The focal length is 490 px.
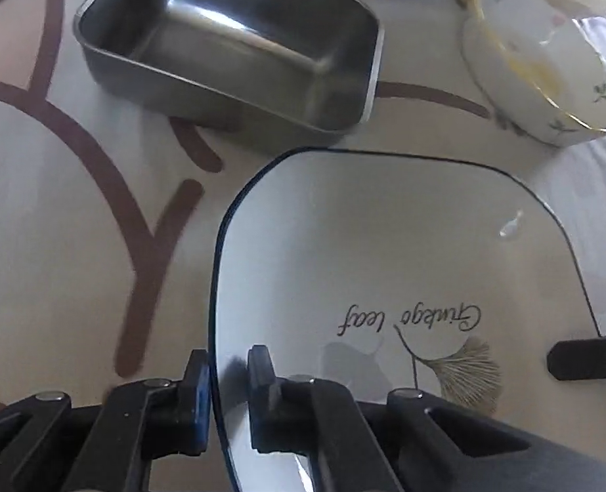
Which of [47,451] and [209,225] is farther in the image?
[209,225]

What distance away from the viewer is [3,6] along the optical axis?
8.92 inches

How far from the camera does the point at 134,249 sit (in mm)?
200

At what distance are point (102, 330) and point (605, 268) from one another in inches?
12.66

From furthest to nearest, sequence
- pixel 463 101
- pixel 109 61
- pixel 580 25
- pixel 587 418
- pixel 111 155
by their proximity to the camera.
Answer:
pixel 580 25 > pixel 463 101 > pixel 111 155 > pixel 109 61 > pixel 587 418

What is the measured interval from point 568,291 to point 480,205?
0.169 ft

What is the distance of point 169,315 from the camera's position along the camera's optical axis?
19.4 centimetres

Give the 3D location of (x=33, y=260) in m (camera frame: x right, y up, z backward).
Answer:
(-0.111, -0.006, -0.183)

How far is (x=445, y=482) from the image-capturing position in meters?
0.065

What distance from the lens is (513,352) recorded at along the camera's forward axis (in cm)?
17.4

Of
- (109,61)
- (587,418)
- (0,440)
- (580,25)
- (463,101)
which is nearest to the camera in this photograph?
(0,440)

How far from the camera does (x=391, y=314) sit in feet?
0.552

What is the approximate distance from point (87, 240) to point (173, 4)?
5.97 inches

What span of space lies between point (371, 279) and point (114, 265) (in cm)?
10.5

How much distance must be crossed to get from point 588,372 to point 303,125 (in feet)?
0.516

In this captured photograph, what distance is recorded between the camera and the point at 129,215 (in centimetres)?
20.5

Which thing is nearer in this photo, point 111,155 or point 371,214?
point 371,214

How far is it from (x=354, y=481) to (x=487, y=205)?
13.7cm

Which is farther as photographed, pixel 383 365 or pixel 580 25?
pixel 580 25

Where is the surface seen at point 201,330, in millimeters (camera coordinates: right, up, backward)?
(-41, -35, -197)

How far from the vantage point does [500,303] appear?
6.99 inches

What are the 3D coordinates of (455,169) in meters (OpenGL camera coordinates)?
(0.056, 0.027, -0.171)

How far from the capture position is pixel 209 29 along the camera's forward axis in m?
0.261
